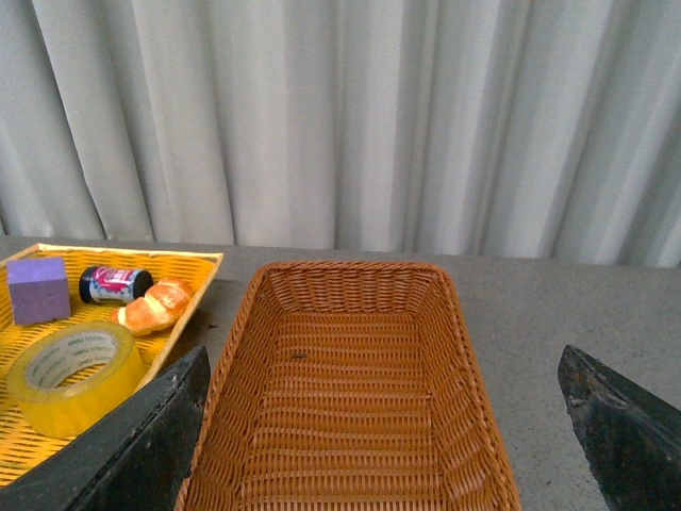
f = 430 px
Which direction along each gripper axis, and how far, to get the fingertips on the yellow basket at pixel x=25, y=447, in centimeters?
left: 30, then down: 27, then forward: 17
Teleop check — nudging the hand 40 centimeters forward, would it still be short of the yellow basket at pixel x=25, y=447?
Nope.
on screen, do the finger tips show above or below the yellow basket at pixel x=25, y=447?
Above.
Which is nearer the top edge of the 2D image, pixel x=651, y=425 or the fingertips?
The fingertips.
